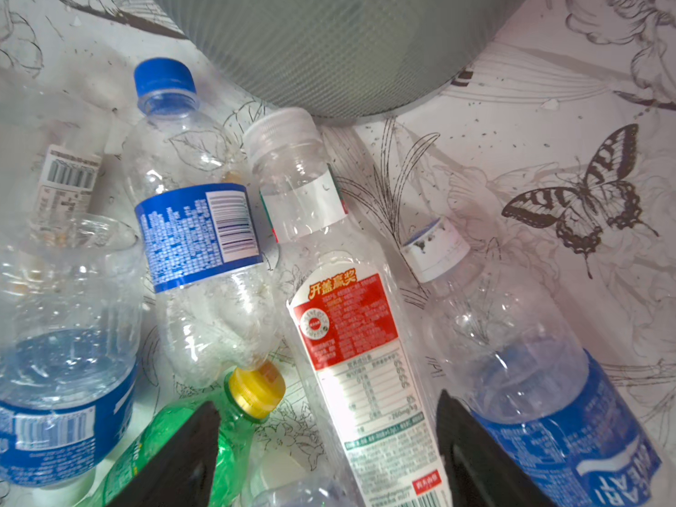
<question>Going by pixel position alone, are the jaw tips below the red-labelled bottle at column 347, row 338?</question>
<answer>yes</answer>
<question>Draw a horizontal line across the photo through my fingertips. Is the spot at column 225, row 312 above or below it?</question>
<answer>above</answer>
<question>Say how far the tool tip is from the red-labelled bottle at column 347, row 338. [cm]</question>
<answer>4.4</answer>
